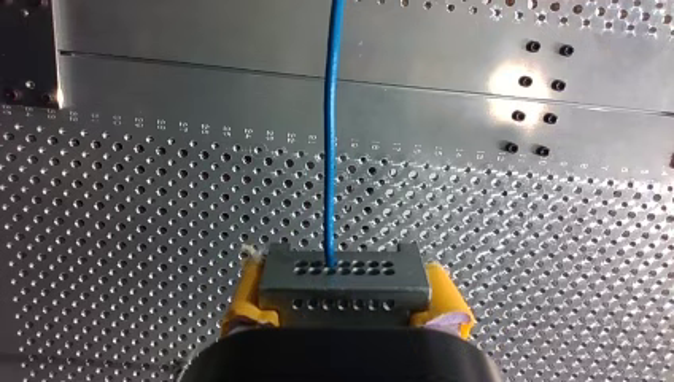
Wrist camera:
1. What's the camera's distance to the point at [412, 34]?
420 mm.
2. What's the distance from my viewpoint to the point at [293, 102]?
437 mm.
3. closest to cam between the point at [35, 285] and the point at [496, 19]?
The point at [496, 19].
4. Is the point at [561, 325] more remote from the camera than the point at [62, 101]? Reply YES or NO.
YES.
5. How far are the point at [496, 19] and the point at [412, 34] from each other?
73 mm.
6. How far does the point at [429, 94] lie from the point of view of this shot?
436 mm.
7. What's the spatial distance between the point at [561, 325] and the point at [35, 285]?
550 mm.
